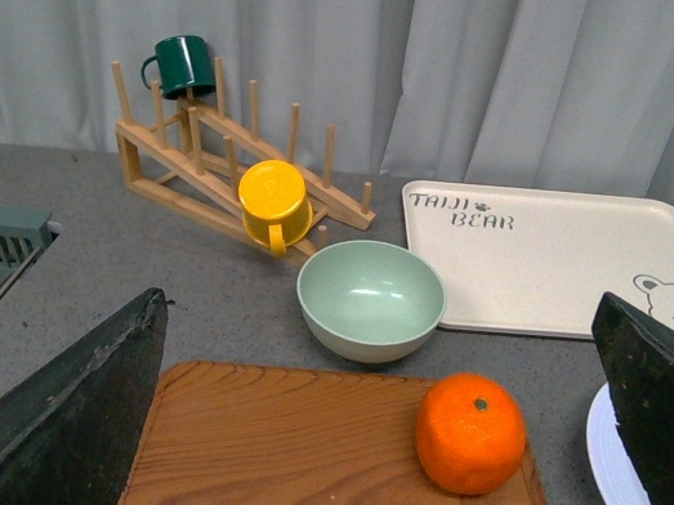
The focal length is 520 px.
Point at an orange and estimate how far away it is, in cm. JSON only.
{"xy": [471, 432], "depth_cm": 33.0}
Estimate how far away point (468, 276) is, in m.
0.58
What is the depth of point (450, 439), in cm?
33.2
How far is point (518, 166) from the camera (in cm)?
73.7
